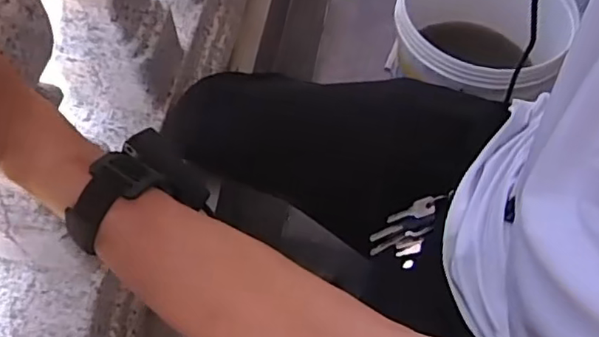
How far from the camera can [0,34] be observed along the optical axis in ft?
1.343

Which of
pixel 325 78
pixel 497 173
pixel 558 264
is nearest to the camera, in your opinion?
pixel 558 264

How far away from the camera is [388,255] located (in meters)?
0.641

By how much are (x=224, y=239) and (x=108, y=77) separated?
415 millimetres

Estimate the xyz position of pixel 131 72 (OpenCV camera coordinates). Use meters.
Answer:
(-0.202, -0.115, 0.693)

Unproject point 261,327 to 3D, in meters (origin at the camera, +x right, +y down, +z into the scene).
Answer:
(-0.021, 0.086, 0.315)

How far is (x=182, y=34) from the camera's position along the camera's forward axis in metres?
0.822

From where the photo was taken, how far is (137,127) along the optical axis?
74.0cm

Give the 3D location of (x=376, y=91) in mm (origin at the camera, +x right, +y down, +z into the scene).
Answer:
(90, -91, 679)

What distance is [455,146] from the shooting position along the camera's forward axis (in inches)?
24.42

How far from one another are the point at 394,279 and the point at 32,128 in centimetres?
39.9

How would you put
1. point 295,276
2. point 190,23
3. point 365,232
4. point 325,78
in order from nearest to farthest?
point 295,276 → point 365,232 → point 190,23 → point 325,78

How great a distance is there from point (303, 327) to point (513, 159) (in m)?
0.335

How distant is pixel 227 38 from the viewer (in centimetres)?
89.9

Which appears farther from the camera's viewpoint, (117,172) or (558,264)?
(117,172)

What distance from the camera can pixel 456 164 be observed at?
614 millimetres

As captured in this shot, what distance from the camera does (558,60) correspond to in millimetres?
784

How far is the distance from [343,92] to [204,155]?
0.607ft

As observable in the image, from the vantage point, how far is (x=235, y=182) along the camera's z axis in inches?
27.55

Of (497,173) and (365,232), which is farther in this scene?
(365,232)

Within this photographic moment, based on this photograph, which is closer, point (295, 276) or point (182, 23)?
point (295, 276)

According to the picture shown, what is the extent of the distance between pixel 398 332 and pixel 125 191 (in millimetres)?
182

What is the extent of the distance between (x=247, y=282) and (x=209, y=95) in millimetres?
407
